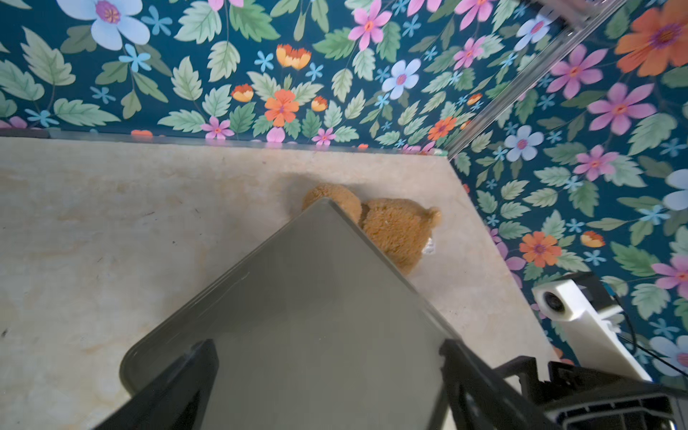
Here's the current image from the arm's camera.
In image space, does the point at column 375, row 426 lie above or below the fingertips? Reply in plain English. In the photo, the point at column 375, row 426 is below the fingertips.
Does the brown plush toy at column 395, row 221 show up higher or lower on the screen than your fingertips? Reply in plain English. The brown plush toy at column 395, row 221 is higher in the picture.
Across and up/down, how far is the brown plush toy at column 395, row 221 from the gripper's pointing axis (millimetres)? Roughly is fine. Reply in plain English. To center the brown plush toy at column 395, row 221 on the tool axis, the gripper moves 104mm right and 100mm down.
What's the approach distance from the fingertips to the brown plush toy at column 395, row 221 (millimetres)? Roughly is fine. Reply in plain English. Depth-wise, along the approach, the brown plush toy lies in front of the fingers by 291mm.
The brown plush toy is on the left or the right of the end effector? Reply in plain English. To center on the brown plush toy, the arm must translate right.
